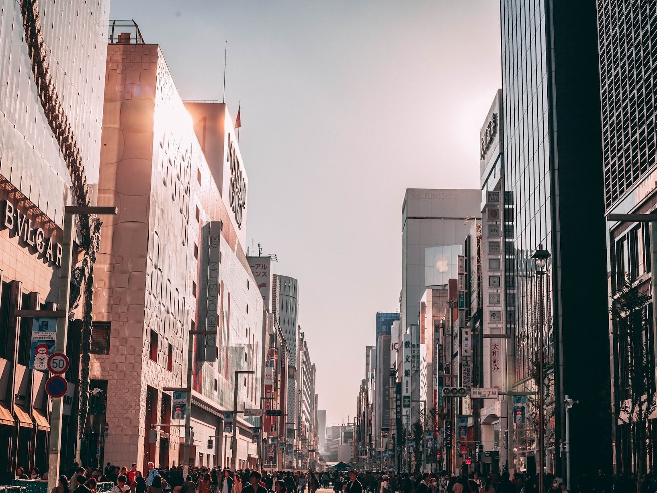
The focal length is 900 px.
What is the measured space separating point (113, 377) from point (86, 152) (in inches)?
532

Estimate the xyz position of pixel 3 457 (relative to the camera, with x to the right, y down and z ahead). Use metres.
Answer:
(-12.90, 8.38, 36.14)

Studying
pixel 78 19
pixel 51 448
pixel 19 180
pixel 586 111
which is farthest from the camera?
pixel 586 111

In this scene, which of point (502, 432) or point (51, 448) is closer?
point (51, 448)

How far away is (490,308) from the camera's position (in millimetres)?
76425

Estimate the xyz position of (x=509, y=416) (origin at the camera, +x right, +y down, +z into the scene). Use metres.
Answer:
(9.37, 8.78, 46.60)

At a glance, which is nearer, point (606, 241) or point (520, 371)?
point (606, 241)

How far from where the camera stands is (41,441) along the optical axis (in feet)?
138

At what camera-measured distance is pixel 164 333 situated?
197 feet

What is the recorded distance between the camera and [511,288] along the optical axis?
71028 millimetres

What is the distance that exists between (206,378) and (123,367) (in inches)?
1023

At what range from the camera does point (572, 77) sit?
2244 inches

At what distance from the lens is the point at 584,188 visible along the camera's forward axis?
56312 mm

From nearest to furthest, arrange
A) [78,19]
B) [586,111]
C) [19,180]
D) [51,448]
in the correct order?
[51,448] < [19,180] < [78,19] < [586,111]

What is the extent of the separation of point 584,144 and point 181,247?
29.2 m

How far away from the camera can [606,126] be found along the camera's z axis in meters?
47.5

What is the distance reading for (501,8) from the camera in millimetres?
77665

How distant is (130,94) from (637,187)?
3108 cm

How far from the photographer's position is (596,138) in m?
56.6

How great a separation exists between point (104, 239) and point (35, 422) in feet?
52.0

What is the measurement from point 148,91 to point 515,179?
96.7ft

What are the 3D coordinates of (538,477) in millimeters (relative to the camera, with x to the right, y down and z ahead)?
(10300, 11336, 44256)
